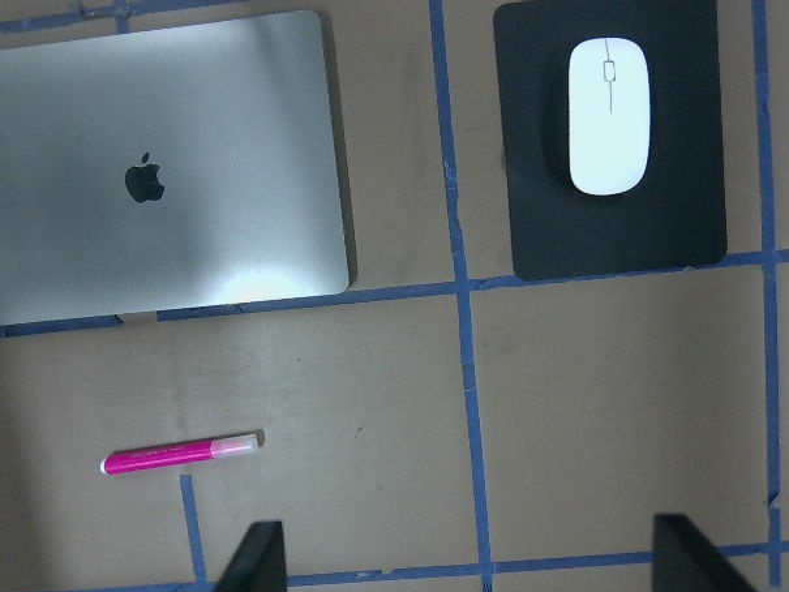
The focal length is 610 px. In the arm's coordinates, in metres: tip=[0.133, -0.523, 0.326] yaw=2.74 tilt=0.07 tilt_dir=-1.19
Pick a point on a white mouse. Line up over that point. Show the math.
White mouse: at (609, 114)
Going straight down, the gripper lands at: (456, 358)
Error right in the picture ≈ 0.114 m
Error up in the picture ≈ 0.181 m
Picture right, in the arm's axes = (cos(yaw), sin(yaw)) = (cos(2.74), sin(2.74)) = (-0.920, 0.391)
Picture up, in the arm's axes = (-sin(yaw), cos(yaw)) = (-0.391, -0.920)
Move = error right * picture right + error up * picture up = 0.114 * (-0.920, 0.391) + 0.181 * (-0.391, -0.920) = (-0.176, -0.122) m
Target = tip + move = (0.133, -0.523) + (-0.176, -0.122) = (-0.043, -0.645) m
Distance to move = sqrt((-0.176)^2 + (-0.122)^2) = 0.214 m
Lined up before the move (within 0.02 m)? 0.214 >= 0.02, so no
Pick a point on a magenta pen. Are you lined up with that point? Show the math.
Magenta pen: at (170, 455)
Going straight down, the gripper lands at: (456, 358)
Error right in the picture ≈ -0.241 m
Error up in the picture ≈ -0.077 m
Picture right, in the arm's axes = (cos(yaw), sin(yaw)) = (cos(2.74), sin(2.74)) = (-0.920, 0.391)
Picture up, in the arm's axes = (-sin(yaw), cos(yaw)) = (-0.391, -0.920)
Move = error right * picture right + error up * picture up = -0.241 * (-0.920, 0.391) + (-0.077) * (-0.391, -0.920) = (0.252, -0.023) m
Target = tip + move = (0.133, -0.523) + (0.252, -0.023) = (0.385, -0.546) m
Distance to move = sqrt(0.252^2 + (-0.023)^2) = 0.253 m
Lined up (within 0.02 m)? 0.253 >= 0.02, so no
